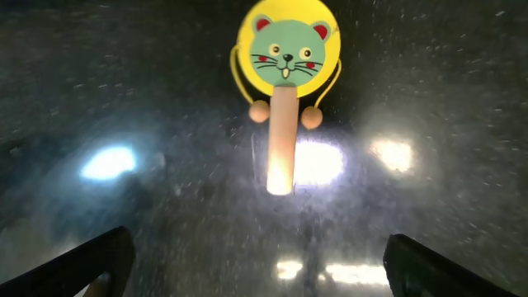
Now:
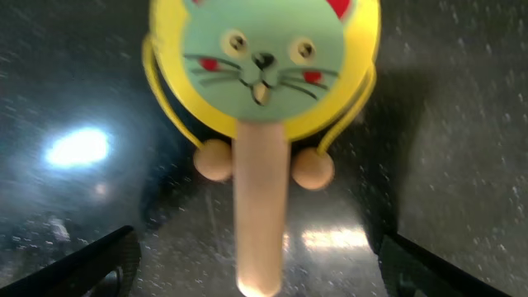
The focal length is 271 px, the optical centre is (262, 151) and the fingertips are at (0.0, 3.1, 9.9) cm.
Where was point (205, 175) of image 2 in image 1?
[254, 119]
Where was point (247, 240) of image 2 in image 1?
[274, 154]
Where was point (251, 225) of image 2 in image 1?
[277, 144]
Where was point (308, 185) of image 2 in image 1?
[309, 125]
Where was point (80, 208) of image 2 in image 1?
[175, 145]
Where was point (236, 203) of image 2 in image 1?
[269, 134]
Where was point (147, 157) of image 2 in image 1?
[221, 112]
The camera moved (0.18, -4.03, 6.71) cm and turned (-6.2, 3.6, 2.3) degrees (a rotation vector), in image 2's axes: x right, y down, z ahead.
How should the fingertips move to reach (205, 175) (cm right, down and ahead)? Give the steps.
Match in image 1: (254, 119)
Lens distortion: small
With the camera's turn undone = (254, 119) rotated by (6.2, -3.6, -2.3) degrees = (235, 89)
Disparity in y = 89 - 175 = -86 px
Pixels from centre = 89 - 151 = -62 px
Depth = (focal length × move down - pixels from centre × move ahead) / disparity = (271 × (-4.03) - (-62) × 6.71) / (-86) = (-1092.13 - (-416.02)) / (-86) = -676.11 / (-86) = 7.9 cm
Right of the camera = (x - centre x) × depth / focal length = (205 - 262) × 7.9 / 271 = -1.7 cm
Down from the camera = (y - centre y) × depth / focal length = (175 - 151) × 7.9 / 271 = 0.7 cm
Offset = (right, down, depth) - fingertips = (-1.7, 0.7, 7.9) - (0.0, 3.1, 9.9) = (-1.7, -2.4, -2.0) cm
Between the fingers? no
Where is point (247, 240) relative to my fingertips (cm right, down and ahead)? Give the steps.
Match in image 1: (274, 154)
Lens distortion: small
With the camera's turn undone = (274, 154) rotated by (6.2, -3.6, -2.3) degrees = (256, 124)
Disparity in y = 124 - 240 = -116 px
Pixels from centre = 124 - 151 = -27 px
Depth = (focal length × move down - pixels from centre × move ahead) / disparity = (271 × (-4.03) - (-27) × 6.71) / (-116) = (-1092.13 - (-181.17)) / (-116) = -910.96 / (-116) = 7.9 cm
Right of the camera = (x - centre x) × depth / focal length = (247 - 262) × 7.9 / 271 = -0.4 cm
Down from the camera = (y - centre y) × depth / focal length = (240 - 151) × 7.9 / 271 = 2.6 cm
Offset = (right, down, depth) - fingertips = (-0.4, 2.6, 7.9) - (0.0, 3.1, 9.9) = (-0.4, -0.5, -2.0) cm
Between the fingers? maybe
